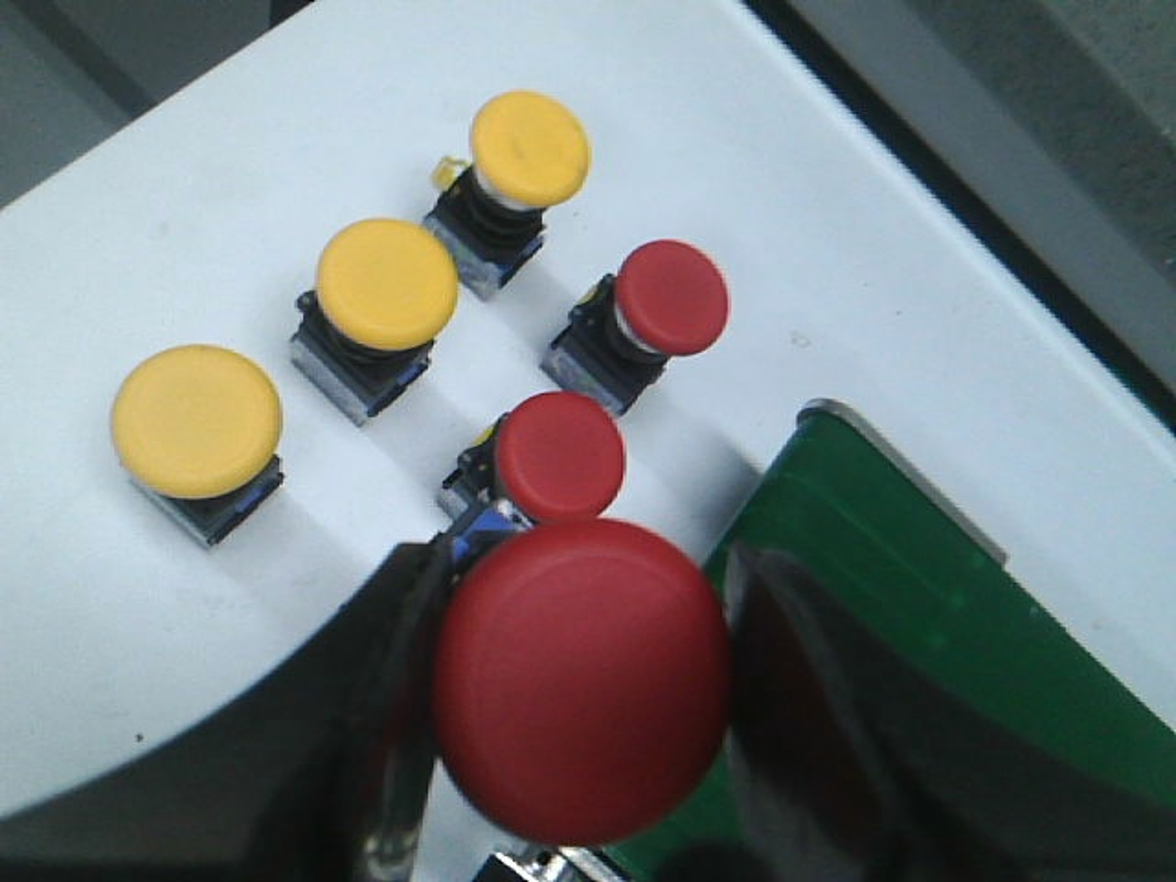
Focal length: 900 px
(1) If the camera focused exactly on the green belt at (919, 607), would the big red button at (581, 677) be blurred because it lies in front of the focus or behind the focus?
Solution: In front of the focus.
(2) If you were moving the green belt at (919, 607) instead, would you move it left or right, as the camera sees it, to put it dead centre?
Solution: Left.
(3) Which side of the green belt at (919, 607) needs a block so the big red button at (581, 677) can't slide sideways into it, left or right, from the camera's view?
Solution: Left.
